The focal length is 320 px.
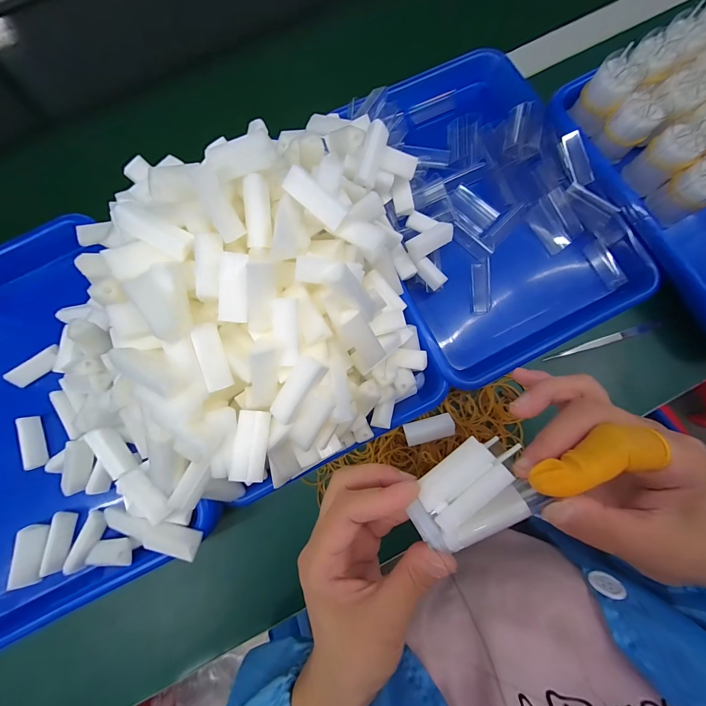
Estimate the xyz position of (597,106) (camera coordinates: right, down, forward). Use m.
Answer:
(0.246, -0.248, 0.316)

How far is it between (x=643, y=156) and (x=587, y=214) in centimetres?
7.7

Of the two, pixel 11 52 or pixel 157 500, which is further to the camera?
pixel 11 52

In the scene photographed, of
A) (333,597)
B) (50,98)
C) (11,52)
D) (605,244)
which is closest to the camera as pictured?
(333,597)

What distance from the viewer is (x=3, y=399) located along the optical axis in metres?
0.35

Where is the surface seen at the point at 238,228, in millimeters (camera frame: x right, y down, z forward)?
(-79, -86, 217)

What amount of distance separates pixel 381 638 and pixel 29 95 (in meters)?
1.60

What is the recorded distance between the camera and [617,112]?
0.31 metres

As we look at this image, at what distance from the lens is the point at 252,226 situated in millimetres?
217

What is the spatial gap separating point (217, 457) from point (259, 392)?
0.164ft

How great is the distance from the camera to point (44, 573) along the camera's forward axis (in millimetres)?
260

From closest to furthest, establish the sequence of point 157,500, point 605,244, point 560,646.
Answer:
point 560,646 → point 157,500 → point 605,244

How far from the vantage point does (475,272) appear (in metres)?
0.34

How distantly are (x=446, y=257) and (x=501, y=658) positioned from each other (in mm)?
322

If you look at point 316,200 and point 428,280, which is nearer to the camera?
point 316,200

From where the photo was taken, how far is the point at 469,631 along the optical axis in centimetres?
21.1

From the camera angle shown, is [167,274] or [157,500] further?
[157,500]

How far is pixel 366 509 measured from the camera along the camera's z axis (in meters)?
0.17

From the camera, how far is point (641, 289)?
1.064 feet

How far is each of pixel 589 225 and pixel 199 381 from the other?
0.41 meters

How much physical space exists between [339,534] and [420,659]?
0.375ft

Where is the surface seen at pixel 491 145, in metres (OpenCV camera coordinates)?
(0.155, -0.233, 0.354)

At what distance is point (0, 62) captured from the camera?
0.89m
